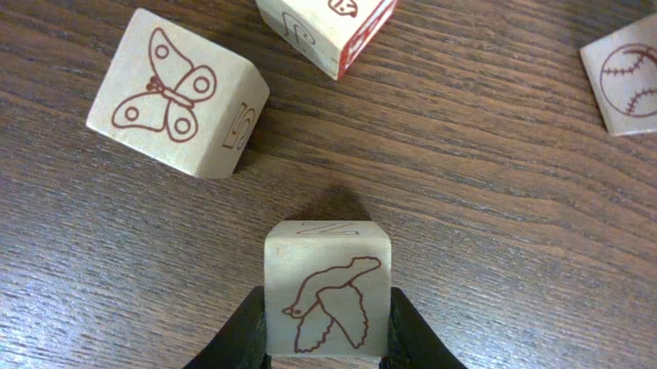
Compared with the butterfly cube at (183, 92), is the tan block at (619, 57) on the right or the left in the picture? right
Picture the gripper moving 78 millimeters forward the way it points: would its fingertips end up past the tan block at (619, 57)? yes
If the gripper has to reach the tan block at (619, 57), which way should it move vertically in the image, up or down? up
